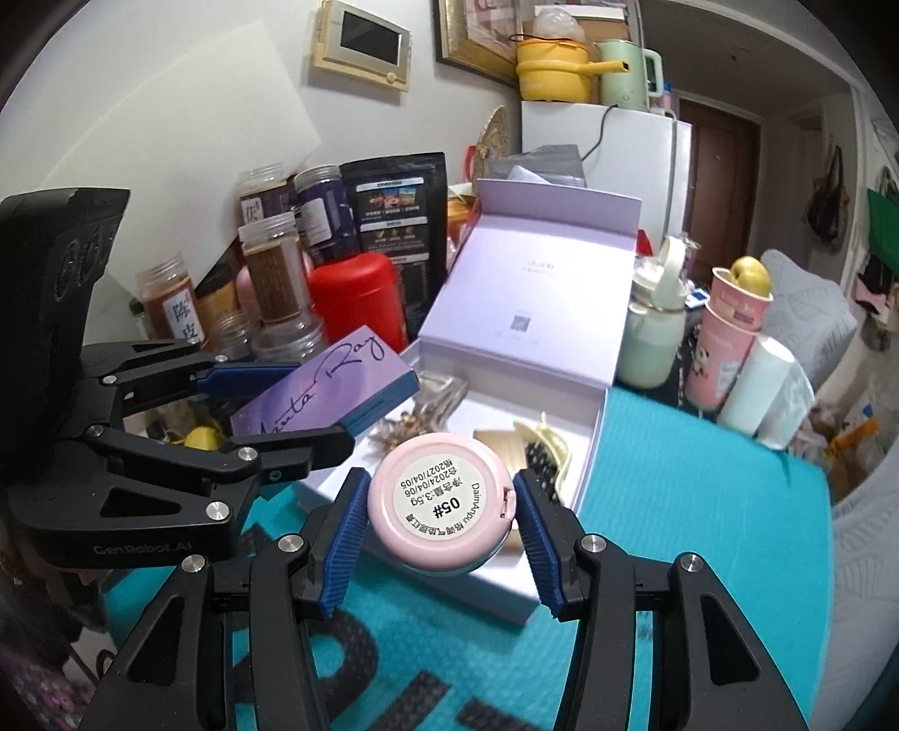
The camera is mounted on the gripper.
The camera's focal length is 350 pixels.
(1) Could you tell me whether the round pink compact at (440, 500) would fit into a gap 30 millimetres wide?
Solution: no
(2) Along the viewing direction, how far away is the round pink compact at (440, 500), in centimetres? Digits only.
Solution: 10.4
